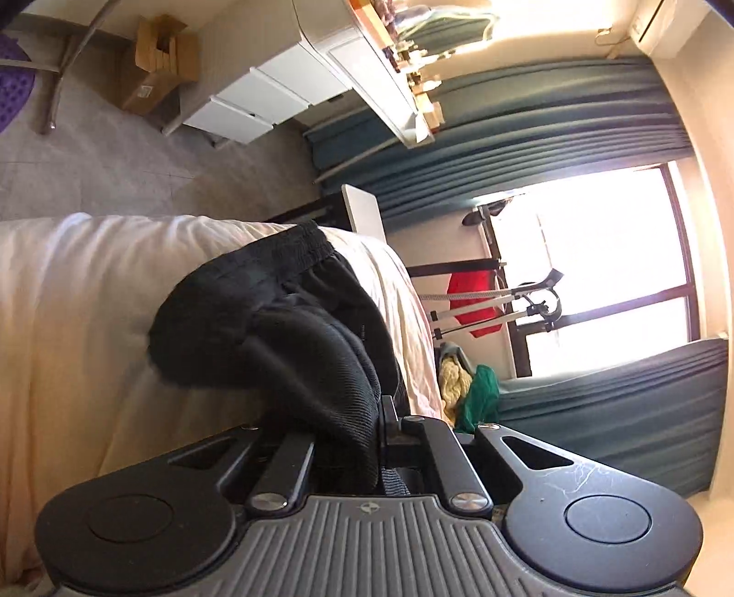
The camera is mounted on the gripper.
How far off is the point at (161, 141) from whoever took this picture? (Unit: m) approximately 0.94 m
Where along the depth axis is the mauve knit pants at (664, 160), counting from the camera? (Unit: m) I'd need a view that shows the mauve knit pants, and this one doesn't.
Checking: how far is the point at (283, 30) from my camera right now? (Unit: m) approximately 0.74 m
